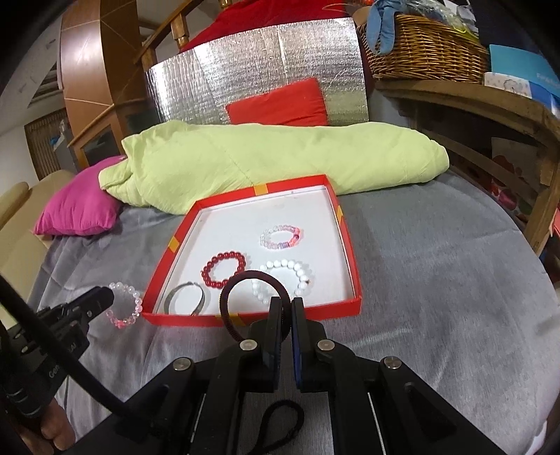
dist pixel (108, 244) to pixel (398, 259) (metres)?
Just about 0.695 metres.
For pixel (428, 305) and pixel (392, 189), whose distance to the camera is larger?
Pixel (392, 189), it's more distant.
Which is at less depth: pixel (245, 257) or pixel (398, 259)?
Pixel (398, 259) is closest.
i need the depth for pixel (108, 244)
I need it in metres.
Roughly 0.473 metres from the viewpoint.
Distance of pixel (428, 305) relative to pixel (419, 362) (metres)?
Around 0.067 metres, point to point.
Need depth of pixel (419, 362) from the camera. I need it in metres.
The camera is 0.144 metres from pixel (419, 362).
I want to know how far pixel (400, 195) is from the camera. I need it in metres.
0.354 metres.
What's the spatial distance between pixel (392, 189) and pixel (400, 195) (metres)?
roughly 0.027 metres
